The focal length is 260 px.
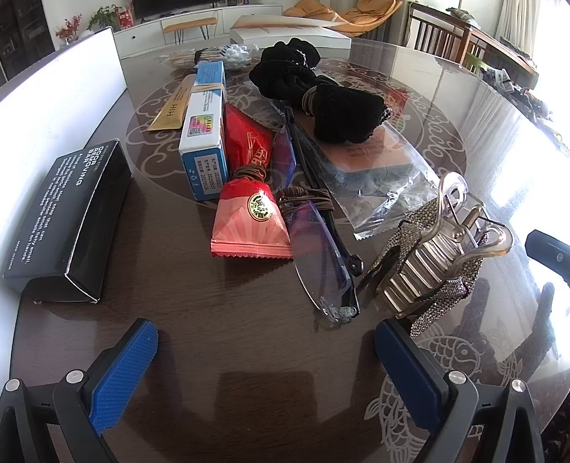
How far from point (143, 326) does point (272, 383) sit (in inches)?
2.39

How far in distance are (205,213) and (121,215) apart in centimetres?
5.9

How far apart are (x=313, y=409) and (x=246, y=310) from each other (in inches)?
2.20

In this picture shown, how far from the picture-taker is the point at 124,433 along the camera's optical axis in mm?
75

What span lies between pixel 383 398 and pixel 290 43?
0.364 m

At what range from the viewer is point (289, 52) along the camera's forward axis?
0.250 meters

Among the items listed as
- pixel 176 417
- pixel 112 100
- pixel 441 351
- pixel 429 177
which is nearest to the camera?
pixel 176 417

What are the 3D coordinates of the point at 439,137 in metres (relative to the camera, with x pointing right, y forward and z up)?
(0.164, 0.228, 0.100)

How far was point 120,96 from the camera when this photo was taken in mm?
263

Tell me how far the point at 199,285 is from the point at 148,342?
0.127ft

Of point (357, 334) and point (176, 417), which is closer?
point (176, 417)

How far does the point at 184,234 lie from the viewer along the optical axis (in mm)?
140

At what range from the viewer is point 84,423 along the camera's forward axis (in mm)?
37

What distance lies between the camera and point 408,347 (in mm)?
84

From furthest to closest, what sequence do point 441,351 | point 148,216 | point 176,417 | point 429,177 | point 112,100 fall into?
point 112,100
point 429,177
point 148,216
point 441,351
point 176,417

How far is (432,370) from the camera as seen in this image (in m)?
0.069

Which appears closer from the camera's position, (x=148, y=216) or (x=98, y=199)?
(x=98, y=199)

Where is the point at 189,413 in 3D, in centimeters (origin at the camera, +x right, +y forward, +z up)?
(-4.0, 8.7, -7.8)

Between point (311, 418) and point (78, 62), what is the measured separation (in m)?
0.335

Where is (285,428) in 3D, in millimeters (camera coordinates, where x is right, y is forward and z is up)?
(2, 87, -82)

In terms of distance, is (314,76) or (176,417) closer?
(176,417)

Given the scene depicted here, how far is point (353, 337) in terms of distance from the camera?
4.44 inches

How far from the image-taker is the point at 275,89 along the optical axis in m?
0.183
